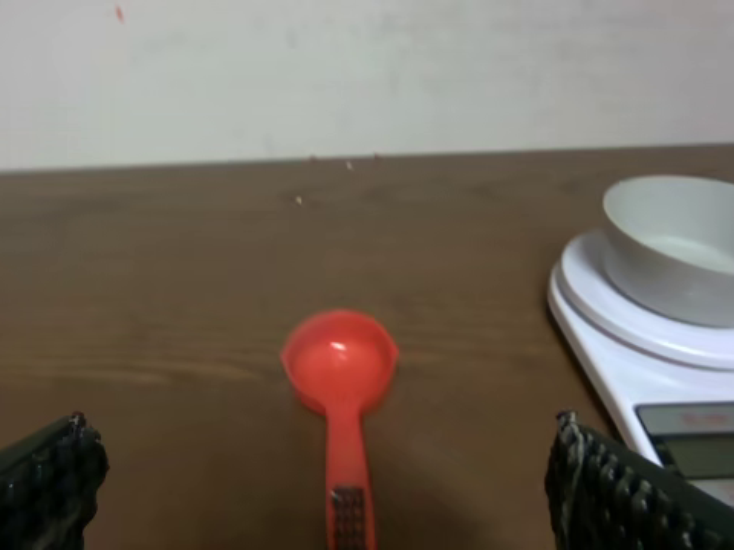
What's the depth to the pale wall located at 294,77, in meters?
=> 0.54 m, roughly.
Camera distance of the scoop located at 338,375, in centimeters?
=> The depth is 30 cm.
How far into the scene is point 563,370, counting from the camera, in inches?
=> I'd estimate 13 in.
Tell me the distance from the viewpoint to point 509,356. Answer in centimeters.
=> 33 cm or so.
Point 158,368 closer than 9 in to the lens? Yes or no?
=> No.
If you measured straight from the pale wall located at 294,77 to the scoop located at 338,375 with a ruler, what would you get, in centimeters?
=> Around 37 cm, point to point.
